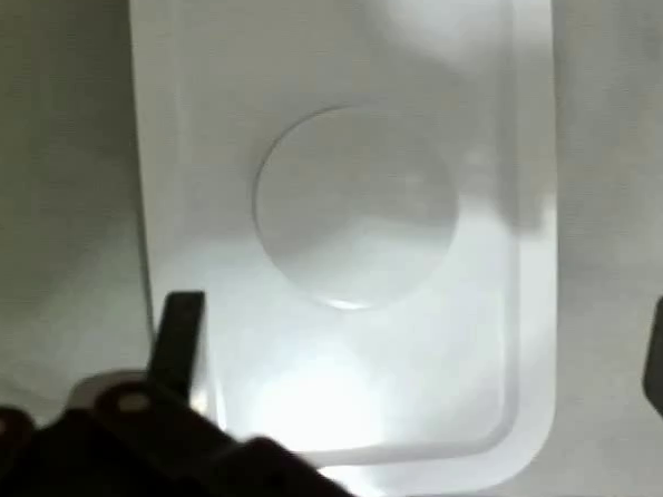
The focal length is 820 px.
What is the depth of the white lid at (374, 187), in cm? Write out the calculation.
True size: about 12.2 cm
Edge pixels: (144, 196), (555, 181)
Apparent size = sqrt((555 - 144)^2 + (196 - 181)^2) = 411 px
Depth = focal length * true size / apparent size = 820 * 12.2 / 411 = 24.3 cm
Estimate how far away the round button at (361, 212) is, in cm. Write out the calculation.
True size: about 6.1 cm
Edge pixels: (273, 146), (435, 268)
Apparent size = sqrt((435 - 273)^2 + (268 - 146)^2) = 203 px
Depth = focal length * true size / apparent size = 820 * 6.1 / 203 = 24.6 cm
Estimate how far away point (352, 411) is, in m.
0.248
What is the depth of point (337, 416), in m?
0.248
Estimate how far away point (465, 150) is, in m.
0.243
